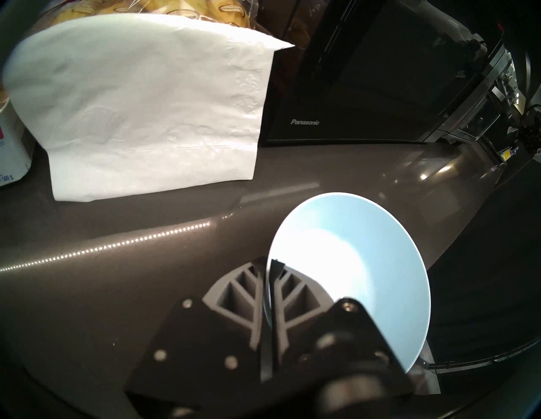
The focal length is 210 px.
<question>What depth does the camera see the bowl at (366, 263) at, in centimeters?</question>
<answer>16.4 cm</answer>
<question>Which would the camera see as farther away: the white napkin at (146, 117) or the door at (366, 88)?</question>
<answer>the door</answer>
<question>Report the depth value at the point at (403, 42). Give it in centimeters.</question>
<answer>16.3 cm</answer>
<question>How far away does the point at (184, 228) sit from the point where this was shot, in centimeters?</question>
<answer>15.3 cm</answer>
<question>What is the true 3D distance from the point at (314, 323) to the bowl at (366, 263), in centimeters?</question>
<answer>11.8 cm</answer>
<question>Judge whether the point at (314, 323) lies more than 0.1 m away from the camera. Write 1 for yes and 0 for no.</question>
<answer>0</answer>
